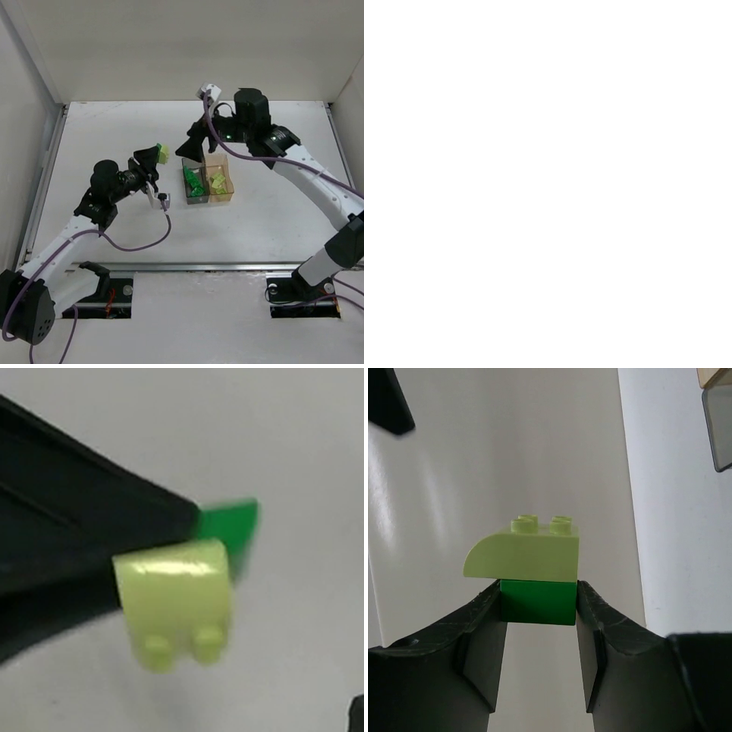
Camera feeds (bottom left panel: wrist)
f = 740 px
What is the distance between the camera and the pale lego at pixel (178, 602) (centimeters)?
21.3 cm
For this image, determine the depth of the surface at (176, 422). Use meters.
0.591 m
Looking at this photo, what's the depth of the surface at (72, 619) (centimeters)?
25.8 cm
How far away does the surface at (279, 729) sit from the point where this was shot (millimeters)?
452 mm
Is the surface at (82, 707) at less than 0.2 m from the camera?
No
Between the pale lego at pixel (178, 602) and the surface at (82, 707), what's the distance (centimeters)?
30.3 cm
